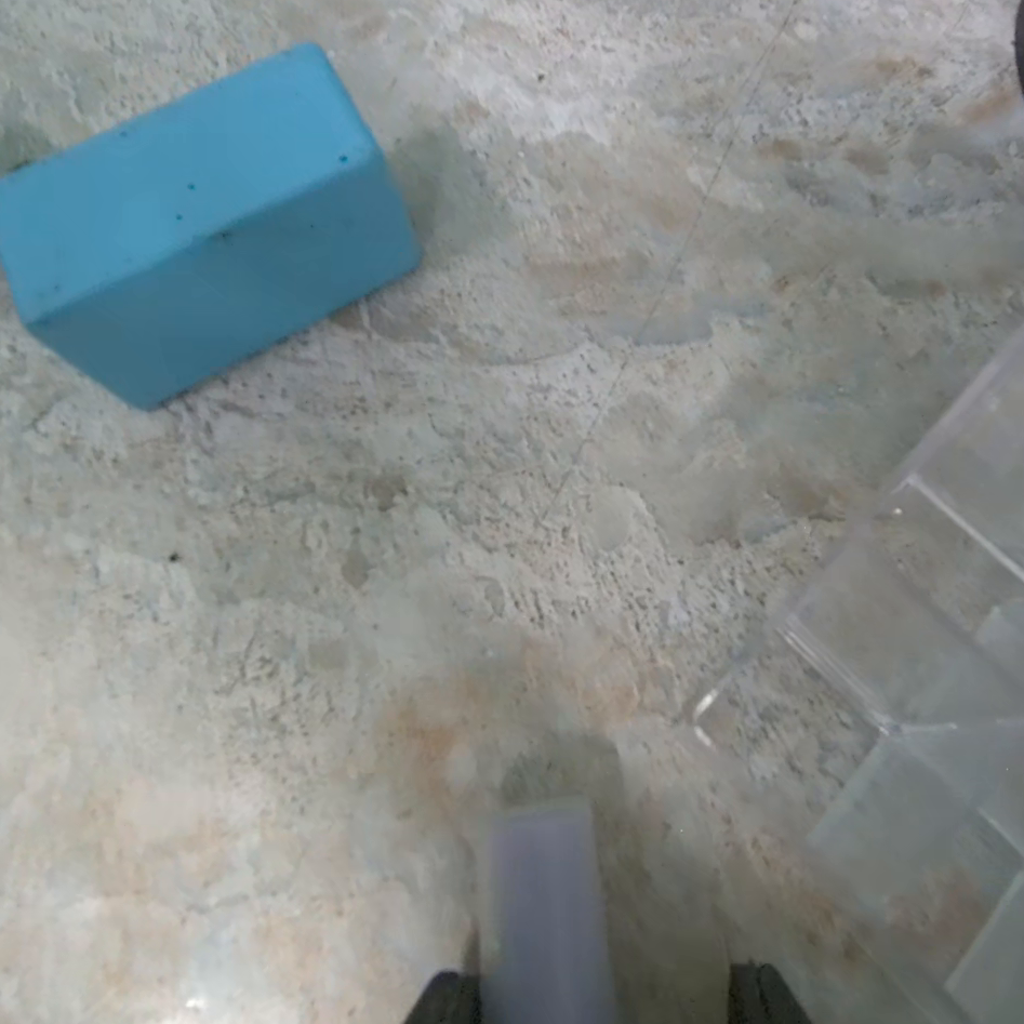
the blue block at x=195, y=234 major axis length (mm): 52
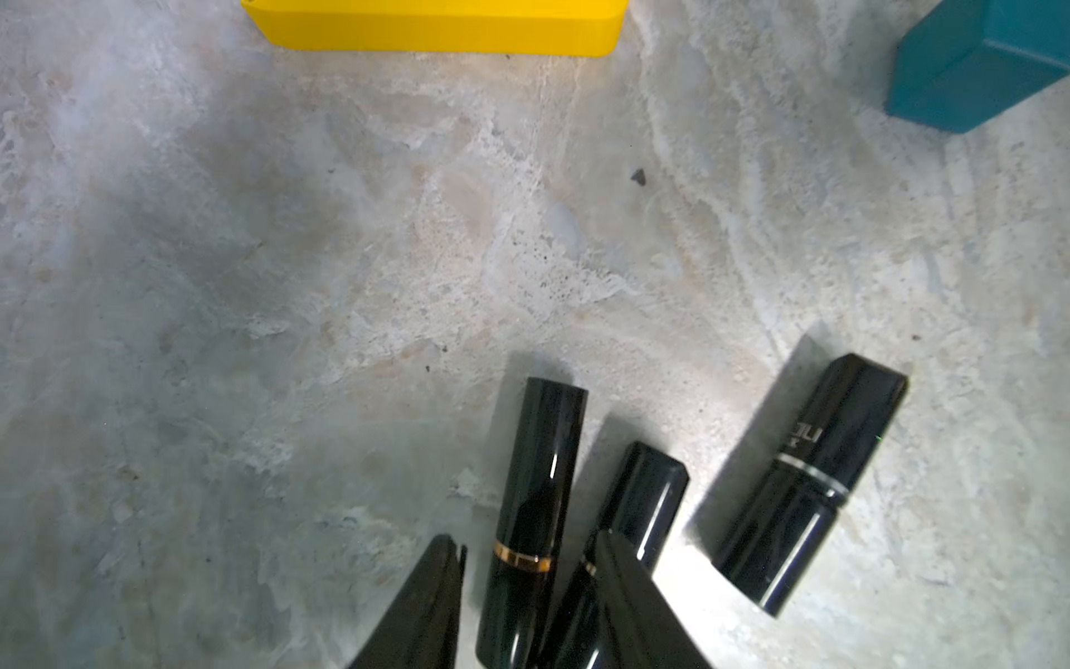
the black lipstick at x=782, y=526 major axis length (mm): 75
